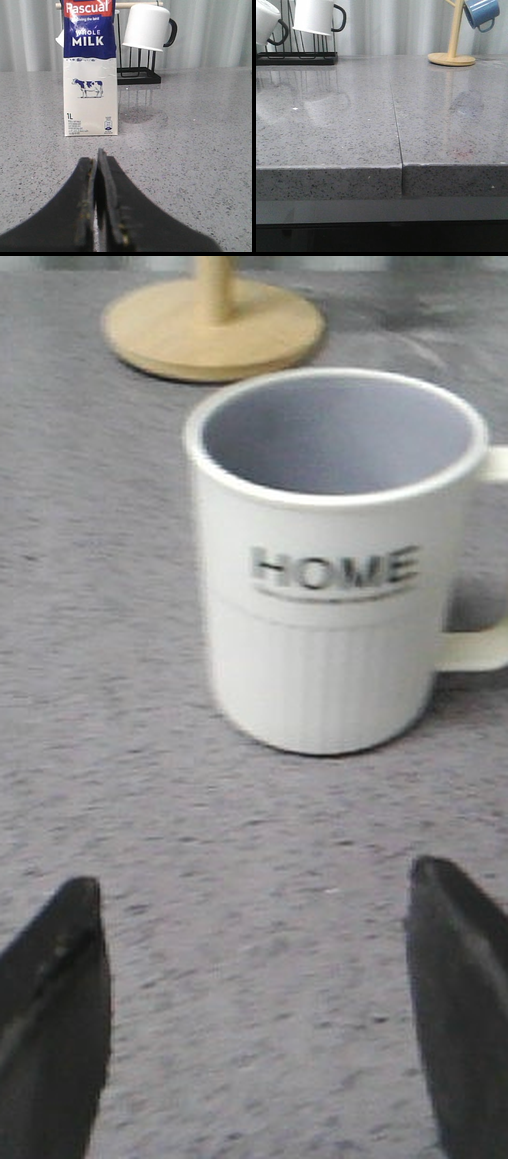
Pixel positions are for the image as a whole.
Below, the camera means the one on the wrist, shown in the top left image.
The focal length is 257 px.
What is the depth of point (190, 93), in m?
0.537
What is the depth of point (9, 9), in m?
0.727
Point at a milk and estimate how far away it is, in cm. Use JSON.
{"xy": [90, 68], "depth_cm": 31.5}
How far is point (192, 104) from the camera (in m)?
0.478
